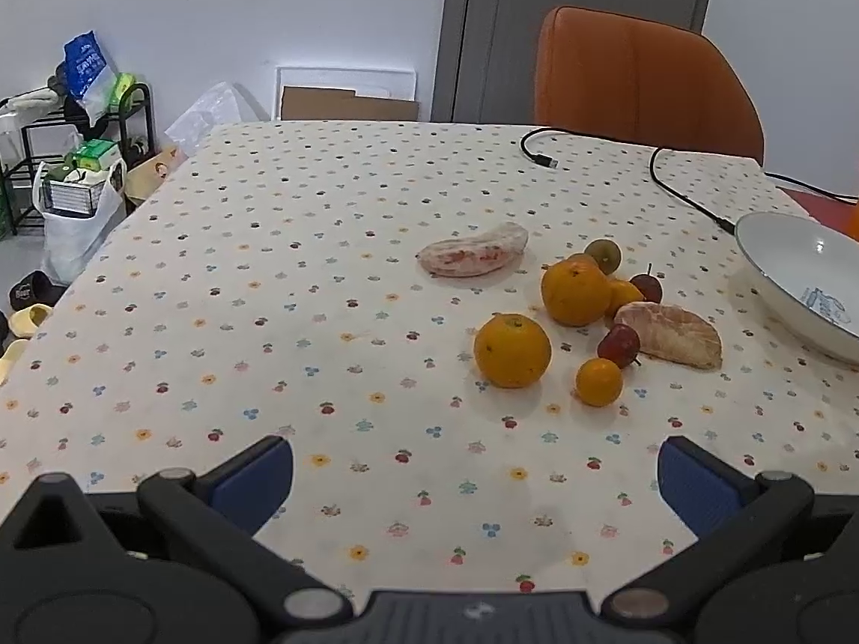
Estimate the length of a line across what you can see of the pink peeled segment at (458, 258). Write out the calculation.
Real span ≈ 7.8 cm
Endpoints: (422, 268), (527, 240)
Span in pixels = √((527 − 422)² + (268 − 240)²) = 109 px
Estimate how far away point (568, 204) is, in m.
0.489
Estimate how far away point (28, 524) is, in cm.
6.3
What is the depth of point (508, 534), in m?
0.218
